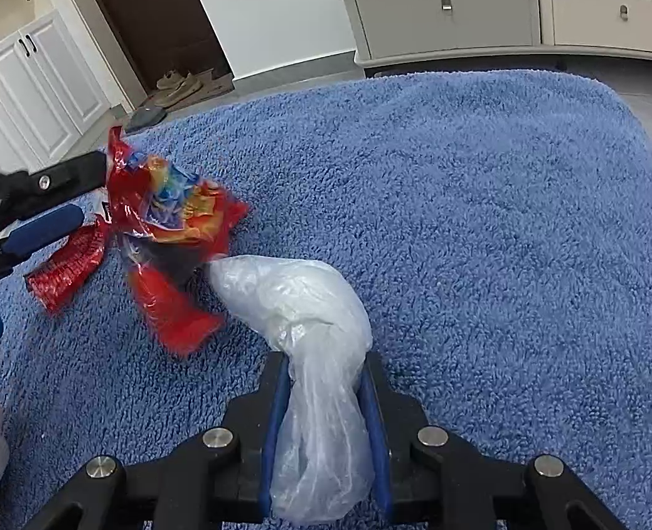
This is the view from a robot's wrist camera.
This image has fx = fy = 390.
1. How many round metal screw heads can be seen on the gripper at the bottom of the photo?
There are four round metal screw heads.
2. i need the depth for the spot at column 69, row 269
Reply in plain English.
21cm.
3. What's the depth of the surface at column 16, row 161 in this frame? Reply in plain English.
It's roughly 151cm from the lens.
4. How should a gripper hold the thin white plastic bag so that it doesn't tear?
Gently, with a light squeeze
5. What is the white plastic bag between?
The white plastic bag is between the two jaws of the gripper at the bottom.
